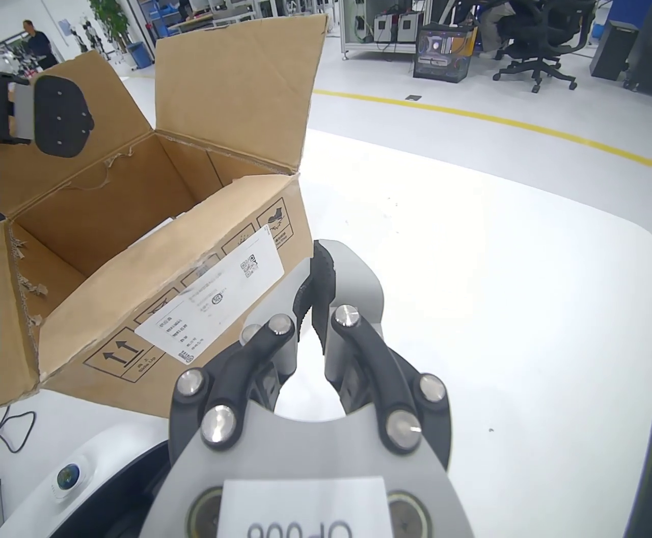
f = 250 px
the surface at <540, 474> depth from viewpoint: 19 centimeters
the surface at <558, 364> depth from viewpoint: 23 centimeters
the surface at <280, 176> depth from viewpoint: 23 centimeters
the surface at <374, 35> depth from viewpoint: 263 centimeters
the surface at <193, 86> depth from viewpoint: 29 centimeters
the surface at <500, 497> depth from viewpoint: 18 centimeters
